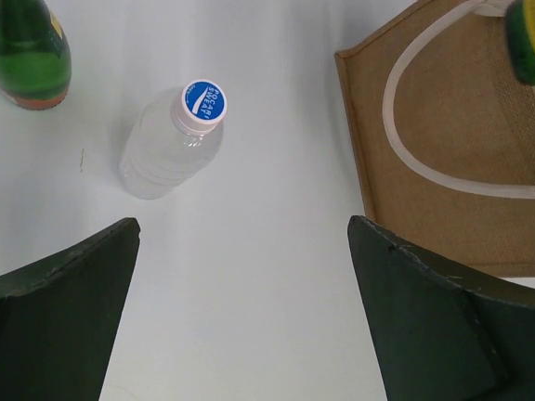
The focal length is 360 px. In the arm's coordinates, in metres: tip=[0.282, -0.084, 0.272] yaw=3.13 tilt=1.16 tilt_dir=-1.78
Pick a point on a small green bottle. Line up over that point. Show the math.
Small green bottle: at (22, 41)
Spot straight below the gripper: (143, 252)
Error right in the image ≈ -0.113 m
Error up in the image ≈ 0.144 m
Image right, in the arm's axes = (cos(yaw), sin(yaw)) = (cos(3.13), sin(3.13)) = (-1.000, 0.012)
Image up, in the arm's axes = (-sin(yaw), cos(yaw)) = (-0.012, -1.000)
Move = error right · image right + error up · image up = -0.113 · (-1.000, 0.012) + 0.144 · (-0.012, -1.000) = (0.111, -0.145) m
New position = tip + move = (0.282, -0.084) + (0.111, -0.145) = (0.393, -0.229) m
Length of the move = √(0.111² + (-0.145)²) = 0.183 m
Lined up already (within 0.02 m)? 0.183 ≥ 0.02, so no
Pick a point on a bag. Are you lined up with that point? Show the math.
Bag: at (452, 160)
Spot straight below the gripper: (143, 252)
Error right in the image ≈ 0.287 m
Error up in the image ≈ 0.089 m
Image right, in the arm's axes = (cos(yaw), sin(yaw)) = (cos(3.13), sin(3.13)) = (-1.000, 0.012)
Image up, in the arm's axes = (-sin(yaw), cos(yaw)) = (-0.012, -1.000)
Move = error right · image right + error up · image up = 0.287 · (-1.000, 0.012) + 0.089 · (-0.012, -1.000) = (-0.288, -0.086) m
New position = tip + move = (0.282, -0.084) + (-0.288, -0.086) = (-0.006, -0.170) m
Length of the move = √((-0.288)² + (-0.086)²) = 0.301 m
Lined up (within 0.02 m)? 0.301 ≥ 0.02, so no
